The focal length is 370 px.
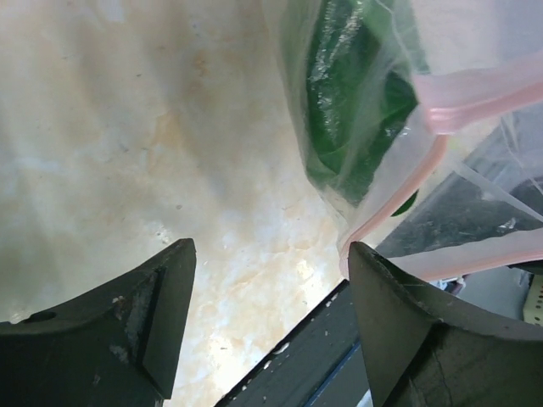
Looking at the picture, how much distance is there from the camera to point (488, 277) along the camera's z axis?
22.57 inches

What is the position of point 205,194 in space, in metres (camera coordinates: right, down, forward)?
(-0.042, -0.006, 0.231)

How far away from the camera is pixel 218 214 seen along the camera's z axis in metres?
0.238

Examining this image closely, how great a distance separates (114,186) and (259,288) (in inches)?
4.95

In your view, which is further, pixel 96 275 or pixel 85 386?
pixel 96 275

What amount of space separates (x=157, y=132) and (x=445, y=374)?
18.5 centimetres

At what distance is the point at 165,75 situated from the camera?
0.684ft

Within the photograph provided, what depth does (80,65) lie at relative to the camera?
0.586 ft

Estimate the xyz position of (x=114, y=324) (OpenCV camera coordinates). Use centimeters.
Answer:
(-3.2, 2.5, 7.5)

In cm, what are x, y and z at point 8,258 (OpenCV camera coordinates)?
(-12.0, 2.5, 16.4)

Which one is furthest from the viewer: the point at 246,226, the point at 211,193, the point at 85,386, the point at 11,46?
the point at 246,226

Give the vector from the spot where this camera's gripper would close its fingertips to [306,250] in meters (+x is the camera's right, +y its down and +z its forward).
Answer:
(0.029, 0.019, 0.148)

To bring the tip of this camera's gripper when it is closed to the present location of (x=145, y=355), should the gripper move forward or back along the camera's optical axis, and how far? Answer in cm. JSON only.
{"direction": "back", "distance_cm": 5.7}

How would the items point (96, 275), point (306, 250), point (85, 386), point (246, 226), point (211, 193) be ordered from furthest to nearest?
point (306, 250), point (246, 226), point (211, 193), point (96, 275), point (85, 386)

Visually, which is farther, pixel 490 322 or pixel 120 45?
pixel 120 45

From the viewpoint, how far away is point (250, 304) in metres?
0.262

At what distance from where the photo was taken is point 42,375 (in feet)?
0.175

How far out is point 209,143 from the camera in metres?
0.230

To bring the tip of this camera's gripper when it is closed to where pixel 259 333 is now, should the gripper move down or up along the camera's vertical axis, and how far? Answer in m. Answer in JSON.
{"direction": "down", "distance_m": 0.076}

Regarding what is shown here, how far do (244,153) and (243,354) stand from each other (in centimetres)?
14.1

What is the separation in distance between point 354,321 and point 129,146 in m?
0.255

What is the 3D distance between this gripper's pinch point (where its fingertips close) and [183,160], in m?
0.098

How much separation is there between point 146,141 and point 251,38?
0.344 ft

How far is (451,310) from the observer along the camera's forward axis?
0.080m

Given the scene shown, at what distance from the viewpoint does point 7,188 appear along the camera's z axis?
0.162 metres

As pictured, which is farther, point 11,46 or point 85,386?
point 11,46

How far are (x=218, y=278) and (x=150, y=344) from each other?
5.74 inches
